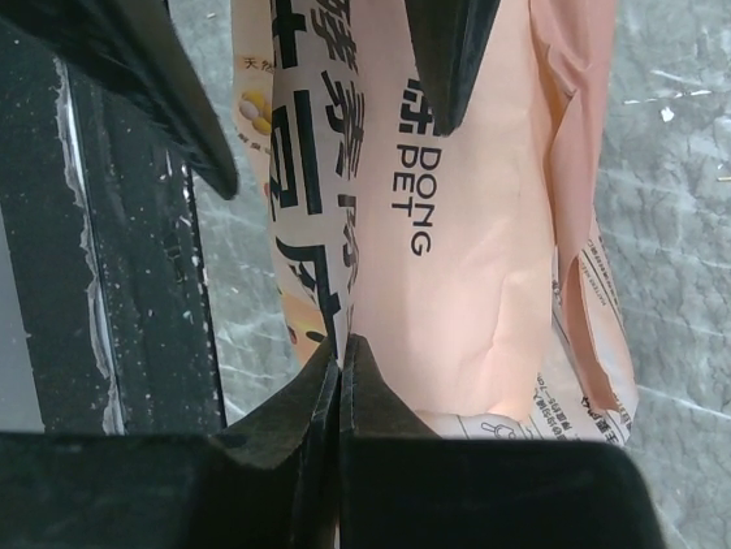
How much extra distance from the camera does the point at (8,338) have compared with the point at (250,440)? Roughly 23.3cm
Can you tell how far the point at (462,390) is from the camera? Roughly 16.0cm
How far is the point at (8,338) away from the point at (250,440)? Roughly 30.8cm
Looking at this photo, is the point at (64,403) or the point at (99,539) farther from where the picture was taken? The point at (64,403)
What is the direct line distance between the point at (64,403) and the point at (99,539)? Roughly 33.1cm
